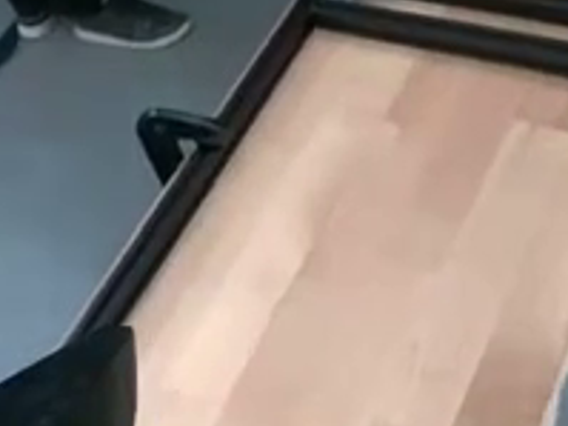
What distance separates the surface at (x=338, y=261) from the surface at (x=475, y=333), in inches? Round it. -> approximately 4 inches
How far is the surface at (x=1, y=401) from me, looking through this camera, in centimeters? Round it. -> approximately 8 centimeters
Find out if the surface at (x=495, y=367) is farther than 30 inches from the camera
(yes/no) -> no
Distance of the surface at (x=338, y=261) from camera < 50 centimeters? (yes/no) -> no
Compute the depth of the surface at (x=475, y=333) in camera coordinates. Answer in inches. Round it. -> approximately 24 inches
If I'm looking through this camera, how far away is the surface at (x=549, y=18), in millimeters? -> approximately 757 millimeters
